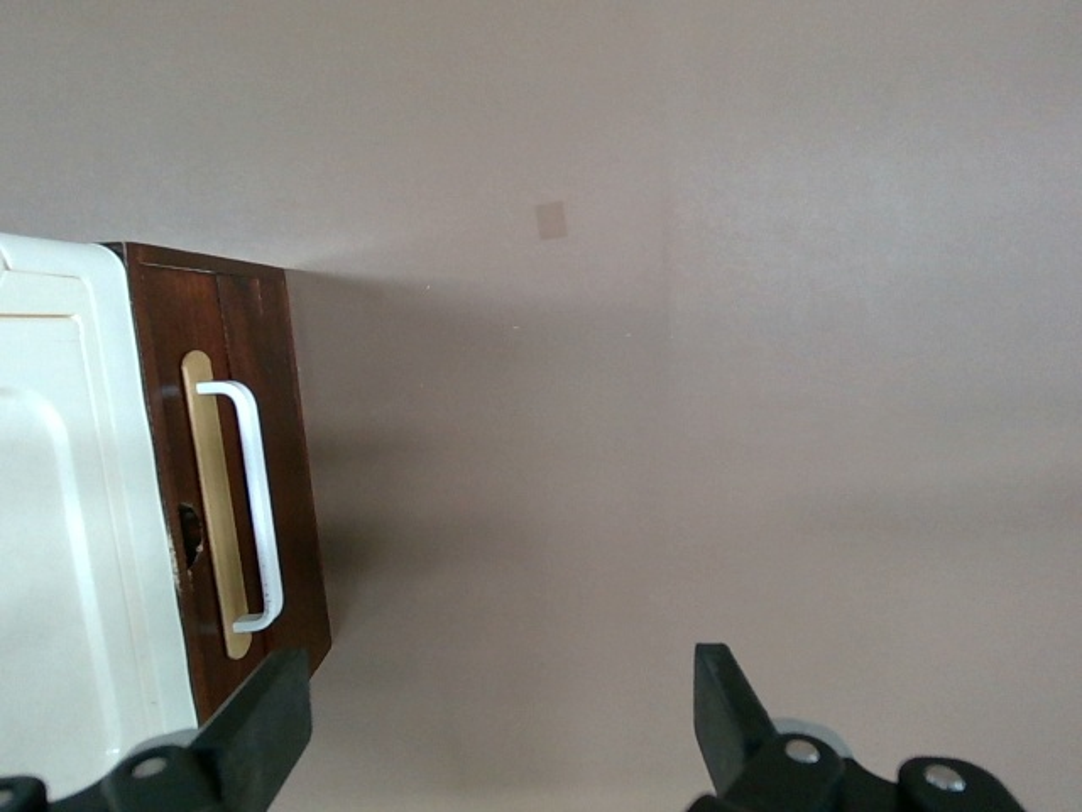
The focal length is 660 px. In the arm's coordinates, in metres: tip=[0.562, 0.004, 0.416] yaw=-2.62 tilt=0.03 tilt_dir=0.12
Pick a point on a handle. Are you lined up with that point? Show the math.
Handle: at (261, 506)
Going straight down, the gripper lands at: (543, 403)
Gap right in the picture ≈ -0.183 m
Gap up in the picture ≈ -0.047 m
Picture right, in the arm's axes = (cos(yaw), sin(yaw)) = (cos(-2.62), sin(-2.62)) = (-0.867, -0.498)
Picture up, in the arm's axes = (-sin(yaw), cos(yaw)) = (0.498, -0.867)
Move = gap right × picture right + gap up × picture up = -0.183 × (-0.867, -0.498) + (-0.047) × (0.498, -0.867) = (0.135, 0.132) m
New position = tip + move = (0.562, 0.004) + (0.135, 0.132) = (0.697, 0.136) m
Distance to move = √(0.135² + 0.132²) = 0.189 m
Lined up (within 0.02 m)? 0.189 ≥ 0.02, so no
